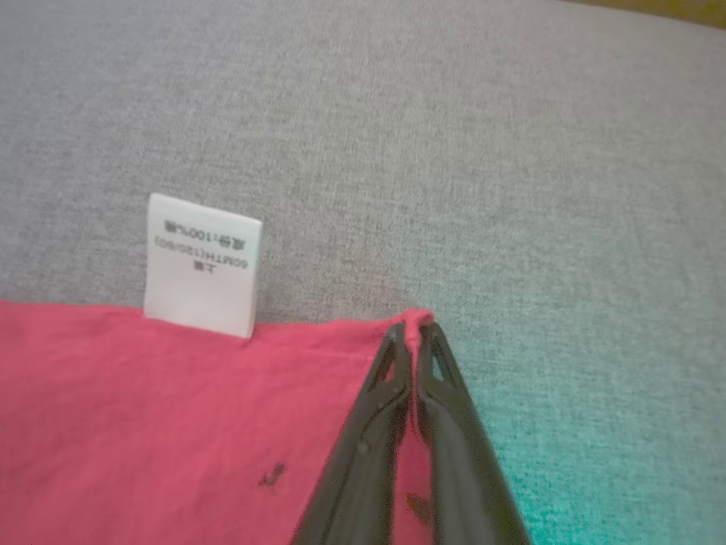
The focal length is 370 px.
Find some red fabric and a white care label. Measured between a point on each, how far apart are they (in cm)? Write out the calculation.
Red fabric: at (126, 430), depth ≈ 8.9 cm
White care label: at (204, 240), depth ≈ 8.6 cm
Offset across the image ≈ 5.0 cm
Depth offset = 8.9 - 8.6 = 0.3 cm
Distance = √(offset across the image² + depth offset²) = √(5.0² + 0.3²) = 5.0 cm
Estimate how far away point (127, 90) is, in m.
0.139
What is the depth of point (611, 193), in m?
0.135
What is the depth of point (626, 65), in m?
0.174
